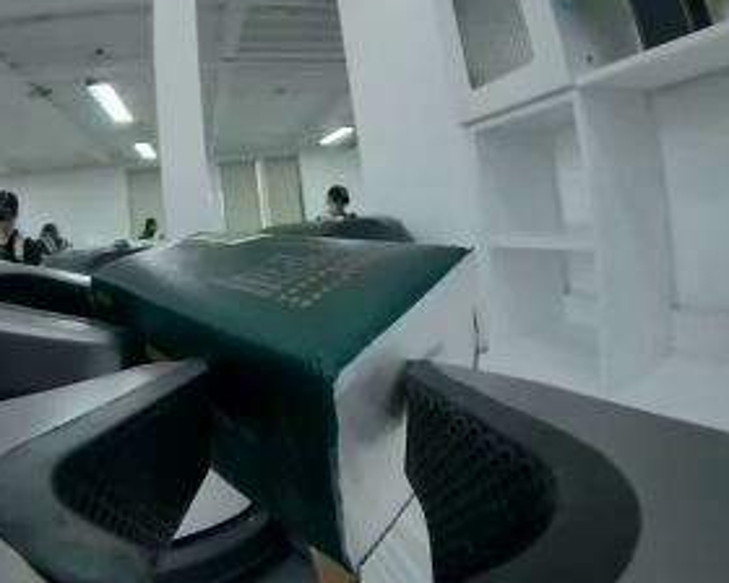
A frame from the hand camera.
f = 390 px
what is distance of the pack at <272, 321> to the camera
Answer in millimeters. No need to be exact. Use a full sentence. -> In this image, the depth of the pack at <272, 321> is roughly 110 mm.
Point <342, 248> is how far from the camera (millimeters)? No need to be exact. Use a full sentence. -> Point <342, 248> lies at roughly 142 mm from the camera.
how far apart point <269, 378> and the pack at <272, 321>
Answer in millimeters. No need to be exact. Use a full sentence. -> As the crow flies, point <269, 378> to the pack at <272, 321> is 15 mm.
